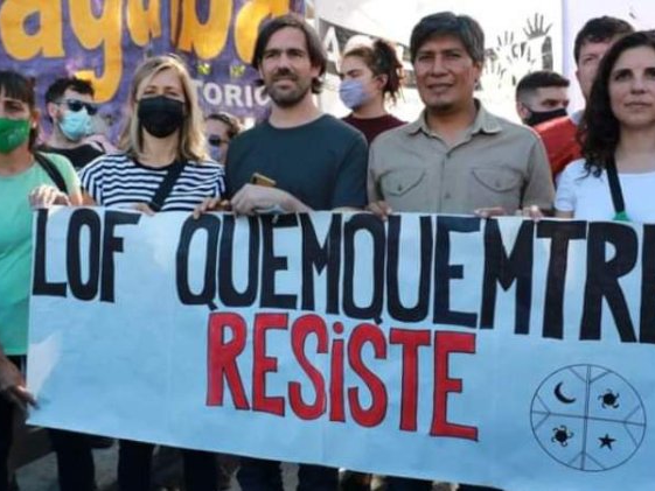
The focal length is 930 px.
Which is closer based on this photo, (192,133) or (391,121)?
(192,133)

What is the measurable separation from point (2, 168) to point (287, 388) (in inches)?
51.1

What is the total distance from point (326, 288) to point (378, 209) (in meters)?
0.31

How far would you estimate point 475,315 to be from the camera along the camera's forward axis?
278 centimetres

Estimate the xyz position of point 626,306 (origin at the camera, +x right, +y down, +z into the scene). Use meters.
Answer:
(0.85, 0.17, 2.62)

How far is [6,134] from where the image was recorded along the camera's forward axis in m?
3.24

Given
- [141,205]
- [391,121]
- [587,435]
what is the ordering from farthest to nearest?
1. [391,121]
2. [141,205]
3. [587,435]

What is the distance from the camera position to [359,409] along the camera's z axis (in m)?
2.90

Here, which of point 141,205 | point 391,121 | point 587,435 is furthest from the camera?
point 391,121

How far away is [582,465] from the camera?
2.64 metres

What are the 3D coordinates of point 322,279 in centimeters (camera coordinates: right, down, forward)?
(-1, 11, 295)

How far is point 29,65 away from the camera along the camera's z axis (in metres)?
5.30

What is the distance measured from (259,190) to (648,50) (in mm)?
1255

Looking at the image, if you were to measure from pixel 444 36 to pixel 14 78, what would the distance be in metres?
1.53

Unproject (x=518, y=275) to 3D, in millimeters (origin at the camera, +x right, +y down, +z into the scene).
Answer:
(568, 90, 2747)

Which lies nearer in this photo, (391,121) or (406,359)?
(406,359)

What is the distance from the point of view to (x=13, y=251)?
327 centimetres

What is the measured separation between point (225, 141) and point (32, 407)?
2.32 metres

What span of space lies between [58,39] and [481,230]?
133 inches

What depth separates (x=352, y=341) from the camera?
9.53 ft

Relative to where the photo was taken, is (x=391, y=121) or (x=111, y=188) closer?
(x=111, y=188)

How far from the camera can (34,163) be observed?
3.38 meters

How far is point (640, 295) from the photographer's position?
261 cm
